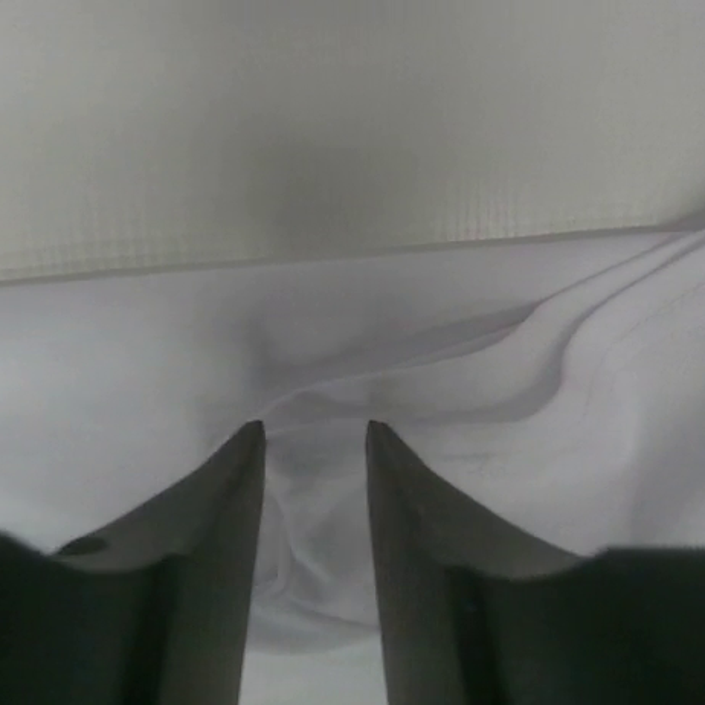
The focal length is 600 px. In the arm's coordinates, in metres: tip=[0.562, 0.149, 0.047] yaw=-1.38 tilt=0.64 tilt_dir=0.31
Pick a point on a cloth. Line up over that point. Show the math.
Cloth: at (14, 138)
Where the gripper would land: (319, 415)
Gap right in the picture ≈ -0.084 m
Gap up in the picture ≈ 0.077 m
Picture right, in the arm's axes = (cos(yaw), sin(yaw)) = (cos(-1.38), sin(-1.38)) = (0.190, -0.982)
Picture up, in the arm's axes = (-sin(yaw), cos(yaw)) = (0.982, 0.190)
Move = gap right * picture right + gap up * picture up = -0.084 * (0.190, -0.982) + 0.077 * (0.982, 0.190) = (0.060, 0.097) m
Goal = tip + move = (0.562, 0.149) + (0.060, 0.097) = (0.622, 0.246) m
Length of the move = sqrt(0.060^2 + 0.097^2) = 0.114 m
Already lined up (within 0.02 m)? 0.114 >= 0.02, so no
